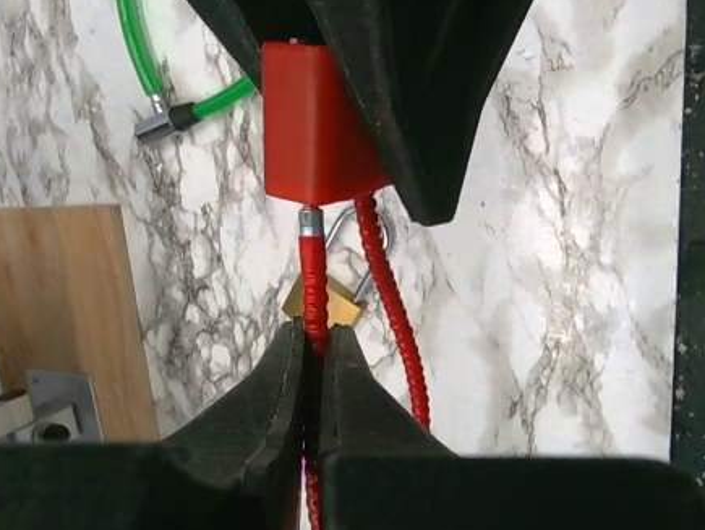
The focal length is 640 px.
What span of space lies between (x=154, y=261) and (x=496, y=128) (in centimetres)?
32.9

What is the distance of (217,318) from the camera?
0.56 m

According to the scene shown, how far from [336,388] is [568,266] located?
342mm

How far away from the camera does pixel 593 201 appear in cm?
39.5

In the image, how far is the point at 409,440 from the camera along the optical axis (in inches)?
3.19

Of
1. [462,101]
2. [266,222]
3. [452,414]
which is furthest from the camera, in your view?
[266,222]

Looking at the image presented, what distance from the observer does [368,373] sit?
0.363ft

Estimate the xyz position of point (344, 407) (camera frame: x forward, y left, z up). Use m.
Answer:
(0.094, 0.001, -0.021)

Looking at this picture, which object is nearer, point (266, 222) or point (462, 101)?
point (462, 101)

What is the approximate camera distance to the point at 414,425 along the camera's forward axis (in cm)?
8.7

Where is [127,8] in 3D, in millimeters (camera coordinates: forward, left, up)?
(506, 182, 206)

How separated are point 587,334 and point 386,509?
417 millimetres

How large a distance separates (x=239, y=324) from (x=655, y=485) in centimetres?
52.9

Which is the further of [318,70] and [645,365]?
[645,365]

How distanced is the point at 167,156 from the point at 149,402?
244 millimetres

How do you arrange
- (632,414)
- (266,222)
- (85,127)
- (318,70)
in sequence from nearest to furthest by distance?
(318,70), (632,414), (266,222), (85,127)

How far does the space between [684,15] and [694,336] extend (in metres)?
0.19

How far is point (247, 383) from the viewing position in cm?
10.5

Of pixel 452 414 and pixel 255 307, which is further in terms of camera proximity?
pixel 255 307

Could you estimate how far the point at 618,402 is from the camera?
420 mm

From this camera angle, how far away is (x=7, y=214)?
2.091ft

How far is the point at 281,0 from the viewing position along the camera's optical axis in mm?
125

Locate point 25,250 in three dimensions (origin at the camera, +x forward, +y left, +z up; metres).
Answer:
(0.635, 0.331, 0.015)
